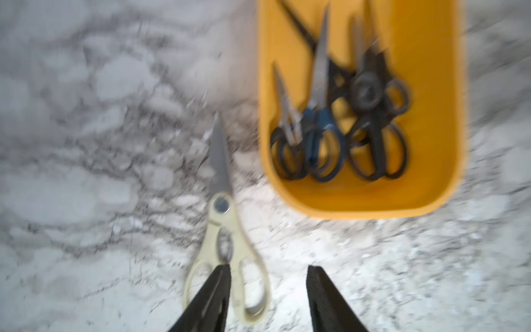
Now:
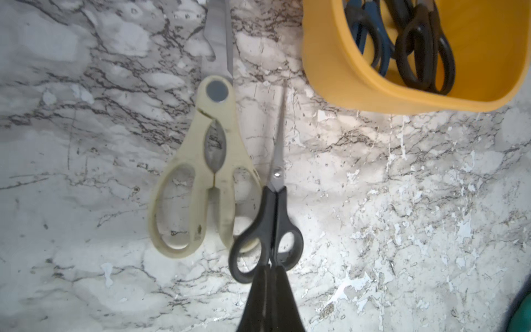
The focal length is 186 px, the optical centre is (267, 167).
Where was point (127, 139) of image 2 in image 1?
[164, 247]
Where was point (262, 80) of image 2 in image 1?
[256, 183]
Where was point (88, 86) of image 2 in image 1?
[138, 216]
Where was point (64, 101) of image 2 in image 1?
[125, 229]
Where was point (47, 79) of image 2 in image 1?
[115, 216]
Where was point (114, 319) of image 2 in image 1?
out of view
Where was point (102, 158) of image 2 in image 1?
[150, 263]
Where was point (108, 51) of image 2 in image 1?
[148, 189]
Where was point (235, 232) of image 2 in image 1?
[247, 305]
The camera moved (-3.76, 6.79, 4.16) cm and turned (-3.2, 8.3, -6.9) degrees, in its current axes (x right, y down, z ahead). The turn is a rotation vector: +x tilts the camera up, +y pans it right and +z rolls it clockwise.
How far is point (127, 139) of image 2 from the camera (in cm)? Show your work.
Same point in image 1: (164, 247)
Lens distortion: small, but non-square pixels can throw off triangulation
Depth ≈ 12.8 cm
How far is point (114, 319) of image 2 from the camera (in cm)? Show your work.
Same point in image 1: out of view, so can't triangulate
Depth ≈ 13.0 cm
